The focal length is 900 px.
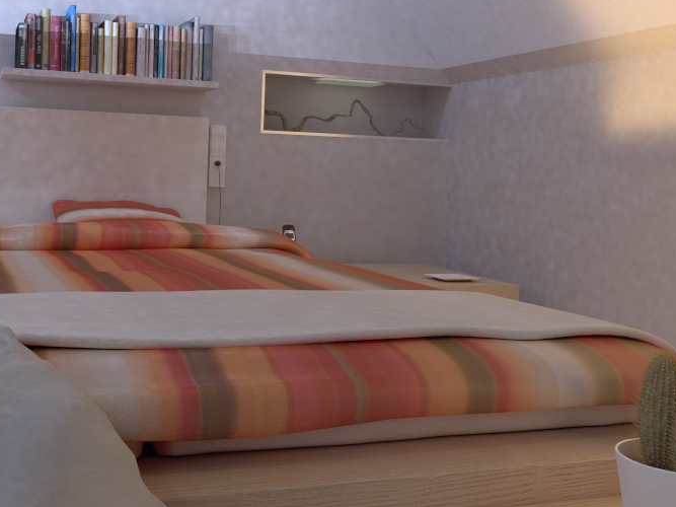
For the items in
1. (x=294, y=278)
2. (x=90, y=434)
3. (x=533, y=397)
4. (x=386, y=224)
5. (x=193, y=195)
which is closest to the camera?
(x=90, y=434)

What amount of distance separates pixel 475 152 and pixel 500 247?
0.50m

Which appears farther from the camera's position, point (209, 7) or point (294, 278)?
point (209, 7)

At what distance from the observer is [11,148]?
3.69 metres

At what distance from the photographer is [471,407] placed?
1330 millimetres

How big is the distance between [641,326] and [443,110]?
172 centimetres

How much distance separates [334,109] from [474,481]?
143 inches

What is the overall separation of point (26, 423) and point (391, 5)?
3.86 meters

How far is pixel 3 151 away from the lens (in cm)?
367

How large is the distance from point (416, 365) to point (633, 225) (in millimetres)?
2351

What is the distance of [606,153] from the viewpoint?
11.7ft

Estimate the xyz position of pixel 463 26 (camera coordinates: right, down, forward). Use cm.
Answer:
(58, -104, 414)

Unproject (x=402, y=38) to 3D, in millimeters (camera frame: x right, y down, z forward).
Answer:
(325, -1080, 4490)

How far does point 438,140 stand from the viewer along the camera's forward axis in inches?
182

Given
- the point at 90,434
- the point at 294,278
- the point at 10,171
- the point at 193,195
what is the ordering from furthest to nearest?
1. the point at 193,195
2. the point at 10,171
3. the point at 294,278
4. the point at 90,434

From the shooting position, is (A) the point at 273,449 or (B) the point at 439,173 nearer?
(A) the point at 273,449

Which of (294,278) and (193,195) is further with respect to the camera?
(193,195)

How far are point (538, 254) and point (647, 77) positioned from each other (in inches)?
36.5

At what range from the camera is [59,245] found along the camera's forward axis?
2.82 m

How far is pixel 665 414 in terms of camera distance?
3.53 ft

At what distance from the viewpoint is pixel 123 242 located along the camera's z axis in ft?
9.51

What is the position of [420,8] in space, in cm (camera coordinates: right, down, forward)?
(39, -117, 429)

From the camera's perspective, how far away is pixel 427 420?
1345 millimetres
